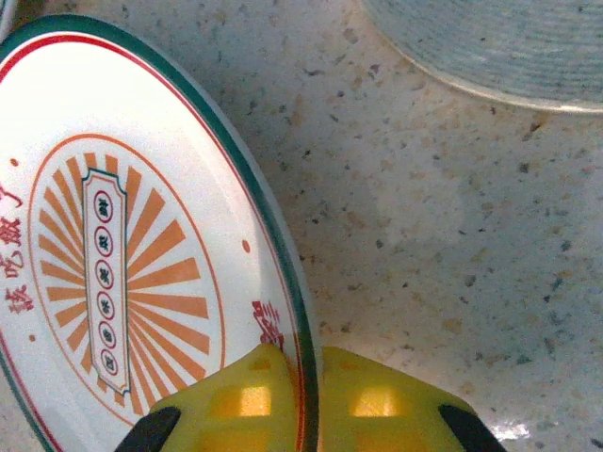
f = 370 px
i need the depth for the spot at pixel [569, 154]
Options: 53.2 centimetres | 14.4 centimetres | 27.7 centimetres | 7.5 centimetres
7.5 centimetres

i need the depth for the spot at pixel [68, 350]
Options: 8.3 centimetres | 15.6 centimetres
15.6 centimetres

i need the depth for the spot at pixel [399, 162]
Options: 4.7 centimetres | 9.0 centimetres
9.0 centimetres

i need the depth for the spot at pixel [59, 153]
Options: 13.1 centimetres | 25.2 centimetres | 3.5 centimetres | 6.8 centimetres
13.1 centimetres

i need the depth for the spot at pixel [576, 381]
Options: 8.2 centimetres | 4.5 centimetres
8.2 centimetres

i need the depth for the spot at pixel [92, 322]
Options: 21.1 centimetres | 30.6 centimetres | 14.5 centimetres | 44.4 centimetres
14.5 centimetres

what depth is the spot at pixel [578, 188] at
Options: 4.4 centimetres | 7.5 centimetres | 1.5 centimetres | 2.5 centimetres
7.5 centimetres

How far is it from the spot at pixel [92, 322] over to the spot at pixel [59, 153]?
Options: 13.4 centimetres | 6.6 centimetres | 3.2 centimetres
6.6 centimetres

